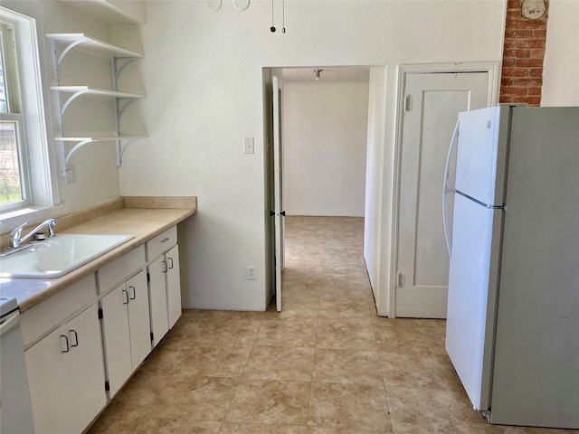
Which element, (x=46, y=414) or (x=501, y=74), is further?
(x=501, y=74)

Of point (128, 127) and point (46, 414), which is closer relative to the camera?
point (46, 414)

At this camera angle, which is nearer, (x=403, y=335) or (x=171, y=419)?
(x=171, y=419)

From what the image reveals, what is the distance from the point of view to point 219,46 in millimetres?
3422

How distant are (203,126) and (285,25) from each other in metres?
0.99

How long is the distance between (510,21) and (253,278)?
2732 mm

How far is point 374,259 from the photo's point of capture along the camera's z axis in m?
4.12

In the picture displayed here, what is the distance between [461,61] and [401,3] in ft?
1.99

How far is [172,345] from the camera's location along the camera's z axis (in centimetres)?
318

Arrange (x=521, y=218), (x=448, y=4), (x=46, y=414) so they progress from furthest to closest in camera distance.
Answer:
(x=448, y=4)
(x=521, y=218)
(x=46, y=414)

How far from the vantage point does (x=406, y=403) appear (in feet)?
8.23

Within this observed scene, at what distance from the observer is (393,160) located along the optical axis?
345cm

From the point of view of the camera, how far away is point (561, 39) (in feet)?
9.70

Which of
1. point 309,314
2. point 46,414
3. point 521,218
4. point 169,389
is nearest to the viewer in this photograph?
point 46,414

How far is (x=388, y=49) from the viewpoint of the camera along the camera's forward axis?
3.29 meters

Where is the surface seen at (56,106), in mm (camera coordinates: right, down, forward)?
(-1433, -682, 2744)

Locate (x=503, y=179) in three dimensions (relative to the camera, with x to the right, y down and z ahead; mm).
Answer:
(1017, -179, 2121)

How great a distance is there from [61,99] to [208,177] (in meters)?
1.20

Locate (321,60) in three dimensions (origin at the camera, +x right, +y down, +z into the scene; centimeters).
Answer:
(24, -118, 335)

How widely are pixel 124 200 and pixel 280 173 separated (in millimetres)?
1305

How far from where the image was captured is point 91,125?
10.5 feet

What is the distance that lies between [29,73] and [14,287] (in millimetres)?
1407

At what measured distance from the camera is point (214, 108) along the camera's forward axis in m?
3.51
